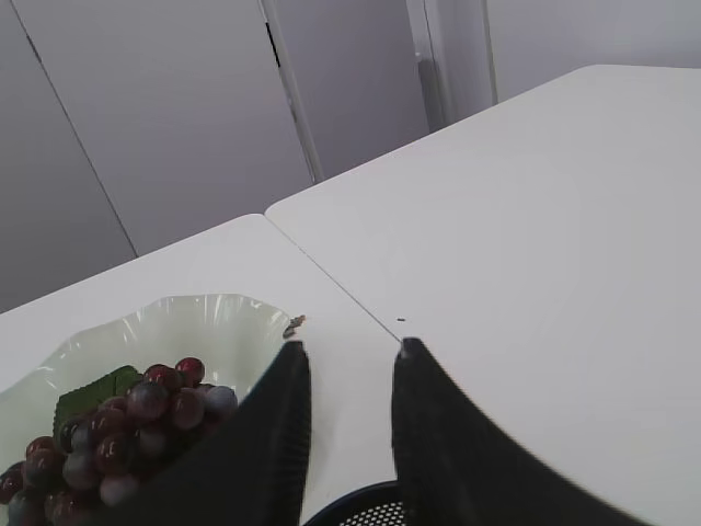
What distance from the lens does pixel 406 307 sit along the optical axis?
1.437ft

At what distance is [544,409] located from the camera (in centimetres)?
31.5

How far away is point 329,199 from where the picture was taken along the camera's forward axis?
0.688 m

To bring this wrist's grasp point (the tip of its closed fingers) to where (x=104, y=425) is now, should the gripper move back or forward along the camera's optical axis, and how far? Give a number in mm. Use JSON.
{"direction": "forward", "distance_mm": 134}

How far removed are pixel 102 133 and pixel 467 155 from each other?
0.733 meters

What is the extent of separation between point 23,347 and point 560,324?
0.508 m

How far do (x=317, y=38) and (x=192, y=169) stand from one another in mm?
373

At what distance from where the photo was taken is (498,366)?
0.354 meters

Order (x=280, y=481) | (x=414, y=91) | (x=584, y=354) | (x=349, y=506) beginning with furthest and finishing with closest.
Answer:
(x=414, y=91) → (x=584, y=354) → (x=349, y=506) → (x=280, y=481)

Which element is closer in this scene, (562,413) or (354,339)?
(562,413)

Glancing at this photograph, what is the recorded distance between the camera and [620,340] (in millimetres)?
346

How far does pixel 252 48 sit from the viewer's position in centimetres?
106.0

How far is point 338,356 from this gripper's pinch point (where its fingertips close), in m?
0.291

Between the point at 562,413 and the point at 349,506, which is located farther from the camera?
the point at 562,413

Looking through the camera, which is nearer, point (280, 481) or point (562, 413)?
point (280, 481)

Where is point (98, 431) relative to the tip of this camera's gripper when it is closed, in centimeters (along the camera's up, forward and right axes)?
(-6.3, 13.2, -11.8)

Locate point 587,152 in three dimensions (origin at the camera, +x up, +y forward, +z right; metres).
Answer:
(0.101, 0.605, 0.262)

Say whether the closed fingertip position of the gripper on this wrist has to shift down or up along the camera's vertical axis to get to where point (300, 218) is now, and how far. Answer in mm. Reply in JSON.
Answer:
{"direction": "up", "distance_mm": 55}

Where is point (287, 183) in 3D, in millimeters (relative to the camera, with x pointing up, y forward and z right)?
(130, 1178, -144)

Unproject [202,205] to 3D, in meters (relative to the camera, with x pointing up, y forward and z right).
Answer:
(0.080, 1.149, -0.322)

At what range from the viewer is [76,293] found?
0.636m

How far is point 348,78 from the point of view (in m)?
1.192

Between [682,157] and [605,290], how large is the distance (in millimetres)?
239

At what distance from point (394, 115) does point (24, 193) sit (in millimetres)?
811

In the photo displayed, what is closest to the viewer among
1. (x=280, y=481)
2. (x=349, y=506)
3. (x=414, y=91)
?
(x=280, y=481)

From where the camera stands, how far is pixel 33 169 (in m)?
1.040

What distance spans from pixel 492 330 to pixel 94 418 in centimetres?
25.8
